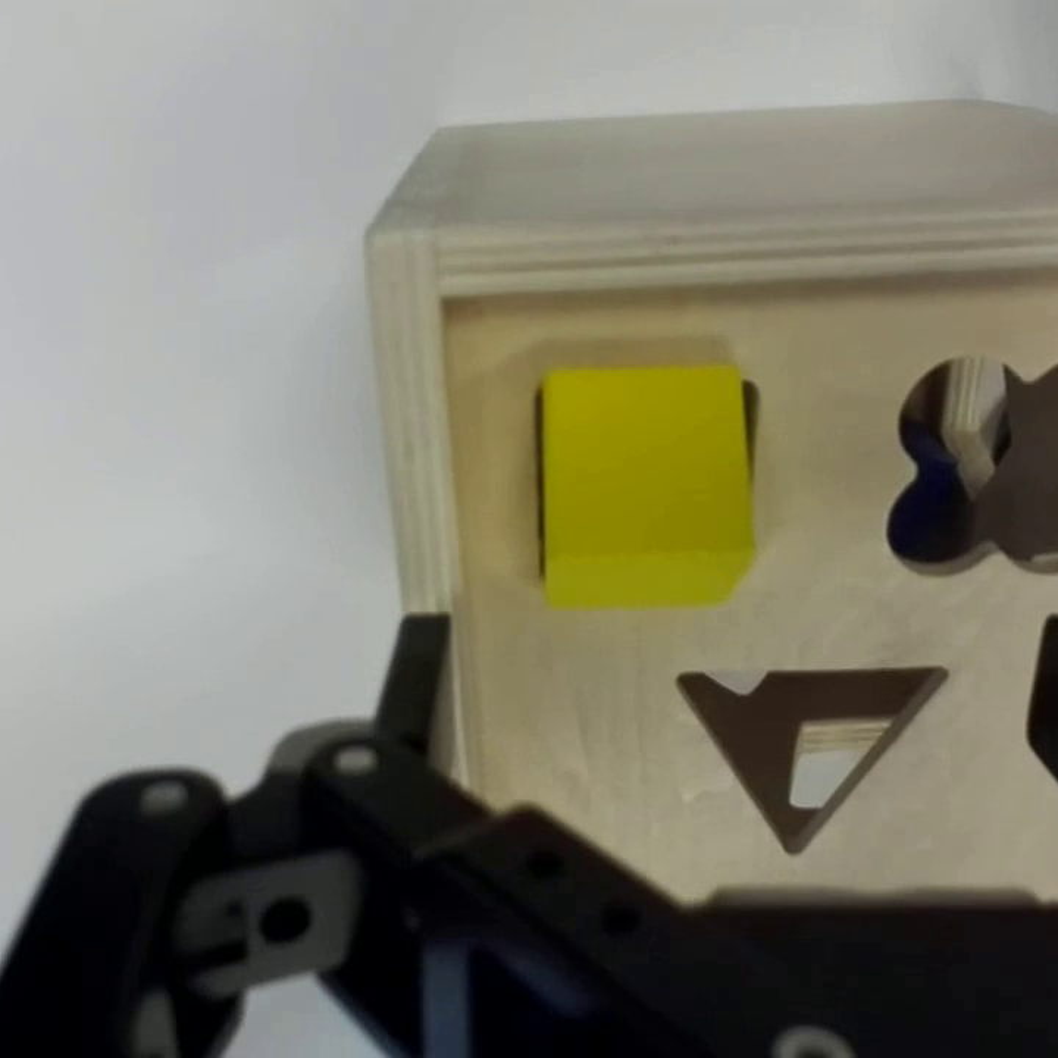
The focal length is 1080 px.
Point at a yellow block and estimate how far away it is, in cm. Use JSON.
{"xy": [648, 476], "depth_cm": 15.9}
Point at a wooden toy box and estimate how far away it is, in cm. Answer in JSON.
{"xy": [588, 763], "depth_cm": 19.6}
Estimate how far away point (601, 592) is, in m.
0.17
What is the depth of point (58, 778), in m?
0.36
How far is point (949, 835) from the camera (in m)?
0.20
